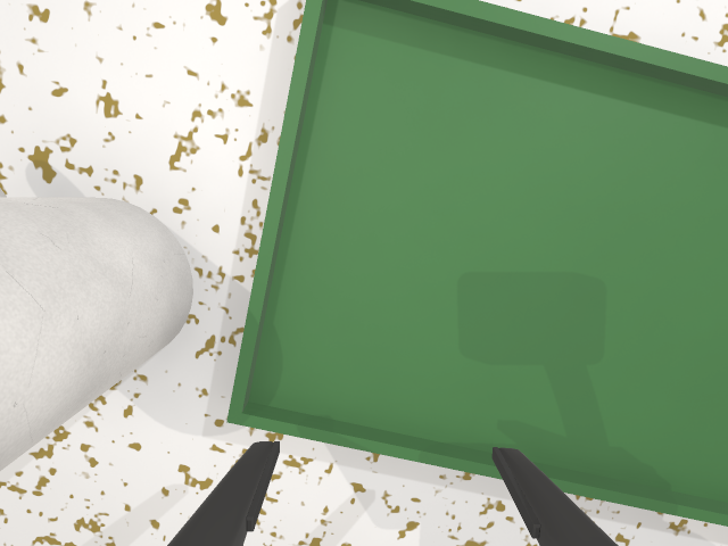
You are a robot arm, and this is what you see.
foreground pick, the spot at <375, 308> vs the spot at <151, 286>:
spot at <151, 286>
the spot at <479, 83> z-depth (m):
0.144
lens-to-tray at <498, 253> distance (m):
0.155
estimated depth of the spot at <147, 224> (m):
0.144
